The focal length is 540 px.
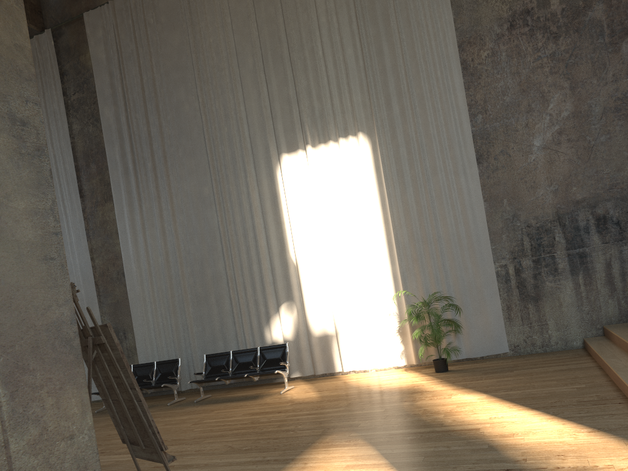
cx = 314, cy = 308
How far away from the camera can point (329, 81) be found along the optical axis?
33.0 ft

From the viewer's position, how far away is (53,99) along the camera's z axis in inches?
491

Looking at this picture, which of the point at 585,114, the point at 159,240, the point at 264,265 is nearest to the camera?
the point at 585,114

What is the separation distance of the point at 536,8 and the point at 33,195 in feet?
29.4

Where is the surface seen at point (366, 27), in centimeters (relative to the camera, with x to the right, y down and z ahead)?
(95, -507, 975)

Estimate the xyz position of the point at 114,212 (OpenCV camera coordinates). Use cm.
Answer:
(-453, -218, 1224)

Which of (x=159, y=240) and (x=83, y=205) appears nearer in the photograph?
(x=159, y=240)

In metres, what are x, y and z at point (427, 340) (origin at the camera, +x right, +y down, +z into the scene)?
(2.05, 0.59, 9.78)

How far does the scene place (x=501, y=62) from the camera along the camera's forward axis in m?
9.16

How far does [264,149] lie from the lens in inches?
420

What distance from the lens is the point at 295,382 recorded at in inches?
418

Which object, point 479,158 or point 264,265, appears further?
point 264,265

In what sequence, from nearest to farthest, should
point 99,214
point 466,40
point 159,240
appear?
point 466,40 < point 159,240 < point 99,214

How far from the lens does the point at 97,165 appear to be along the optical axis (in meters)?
12.3

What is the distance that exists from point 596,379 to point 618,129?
4.54 m

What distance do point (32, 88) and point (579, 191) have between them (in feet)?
27.2

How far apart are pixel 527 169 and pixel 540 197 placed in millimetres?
528

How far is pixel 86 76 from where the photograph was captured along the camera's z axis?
12.3 m

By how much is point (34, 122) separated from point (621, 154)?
8623 millimetres

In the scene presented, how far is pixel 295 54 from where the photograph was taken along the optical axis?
10238mm

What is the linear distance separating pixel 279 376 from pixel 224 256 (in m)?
2.70

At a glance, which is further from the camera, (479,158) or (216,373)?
(216,373)

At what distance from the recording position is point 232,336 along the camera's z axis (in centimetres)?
1120
